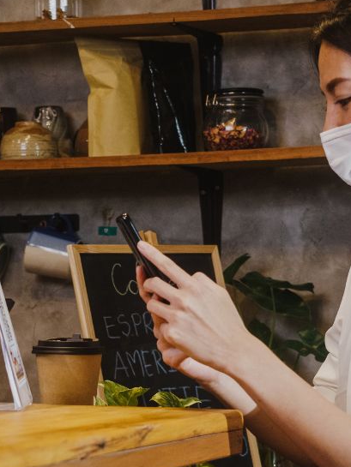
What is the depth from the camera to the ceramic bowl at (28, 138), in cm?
336.5
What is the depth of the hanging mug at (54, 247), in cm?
346.3
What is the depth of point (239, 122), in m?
3.189
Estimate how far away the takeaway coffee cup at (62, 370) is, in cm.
152.3
